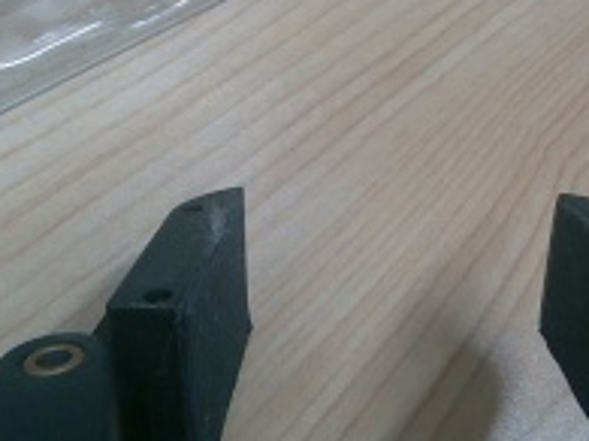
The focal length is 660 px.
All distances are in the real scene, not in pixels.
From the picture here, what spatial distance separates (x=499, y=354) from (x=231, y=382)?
2.03 inches

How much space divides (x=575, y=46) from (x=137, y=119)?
10.9 centimetres

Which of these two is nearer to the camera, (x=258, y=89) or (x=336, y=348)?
(x=336, y=348)

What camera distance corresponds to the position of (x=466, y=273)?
121 mm

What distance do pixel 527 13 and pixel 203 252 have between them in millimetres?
124

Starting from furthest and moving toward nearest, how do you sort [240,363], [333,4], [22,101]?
[333,4]
[22,101]
[240,363]

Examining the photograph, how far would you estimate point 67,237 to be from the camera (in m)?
0.113

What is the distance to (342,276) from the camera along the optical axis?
0.117 meters

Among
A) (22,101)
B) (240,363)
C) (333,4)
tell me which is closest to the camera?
(240,363)

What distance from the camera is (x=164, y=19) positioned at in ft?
0.467

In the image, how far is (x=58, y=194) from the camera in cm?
11.7

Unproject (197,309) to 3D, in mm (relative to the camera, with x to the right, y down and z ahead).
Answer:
(-10, 10, 72)

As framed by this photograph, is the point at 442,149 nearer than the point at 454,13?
Yes

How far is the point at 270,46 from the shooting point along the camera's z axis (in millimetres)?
143

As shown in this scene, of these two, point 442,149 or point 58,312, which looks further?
point 442,149

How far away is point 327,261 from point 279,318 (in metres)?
0.014

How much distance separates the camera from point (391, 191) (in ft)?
0.422

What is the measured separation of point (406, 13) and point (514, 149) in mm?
43

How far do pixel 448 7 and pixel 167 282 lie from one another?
0.118 meters

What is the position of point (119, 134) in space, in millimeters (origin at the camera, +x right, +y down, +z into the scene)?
(-33, -16, 125)

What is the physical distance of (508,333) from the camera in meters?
0.116

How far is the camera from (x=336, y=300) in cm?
11.4

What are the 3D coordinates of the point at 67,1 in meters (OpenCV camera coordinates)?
(-0.047, -0.046, 0.140)
